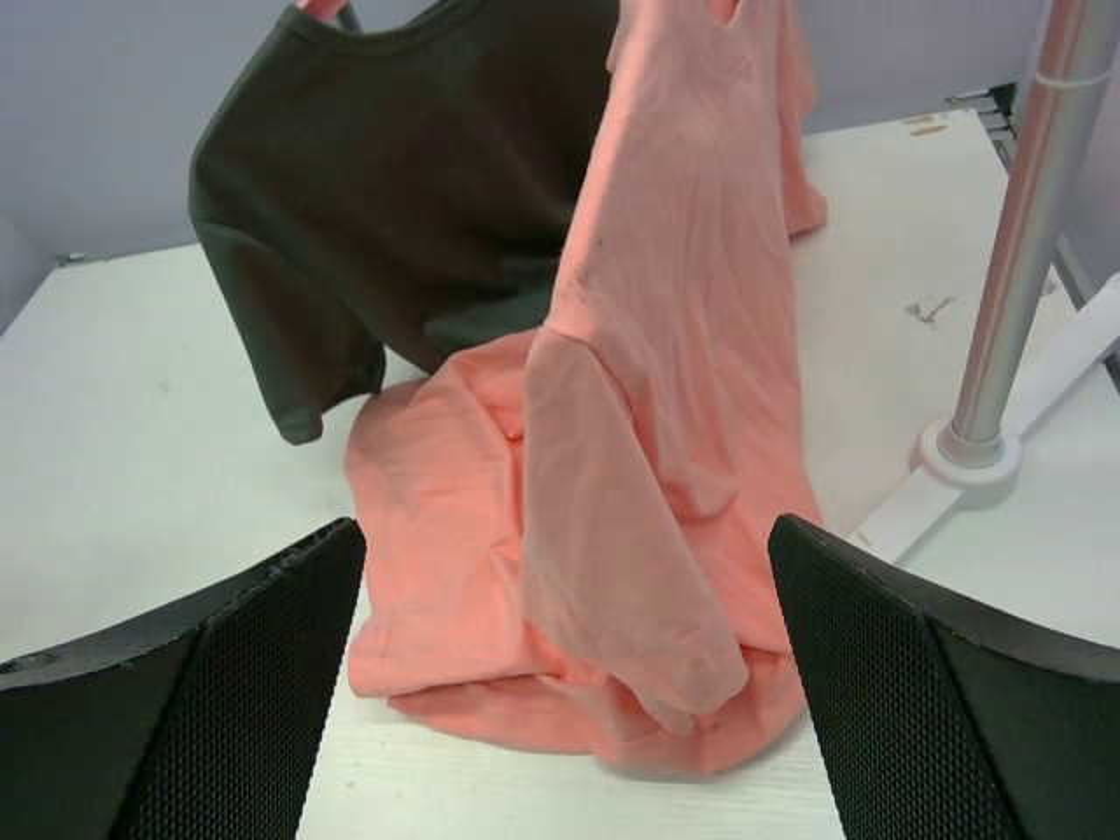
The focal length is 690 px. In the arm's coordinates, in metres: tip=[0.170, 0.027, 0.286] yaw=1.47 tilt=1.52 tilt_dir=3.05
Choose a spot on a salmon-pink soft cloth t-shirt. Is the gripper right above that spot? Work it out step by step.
Salmon-pink soft cloth t-shirt: at (573, 494)
Where the gripper would land: (702, 765)
Gap right in the picture ≈ -0.018 m
Gap up in the picture ≈ 0.052 m
Picture right, in the arm's axes = (cos(yaw), sin(yaw)) = (cos(1.47), sin(1.47)) = (0.101, 0.995)
Picture up, in the arm's axes = (-sin(yaw), cos(yaw)) = (-0.995, 0.101)
Move = gap right * picture right + gap up * picture up = -0.018 * (0.101, 0.995) + 0.052 * (-0.995, 0.101) = (-0.054, -0.013) m
New position = tip + move = (0.170, 0.027) + (-0.054, -0.013) = (0.116, 0.014) m
Length of the move = sqrt((-0.054)^2 + (-0.013)^2) = 0.056 m
Lined up (within 0.02 m)? 0.056 >= 0.02, so no
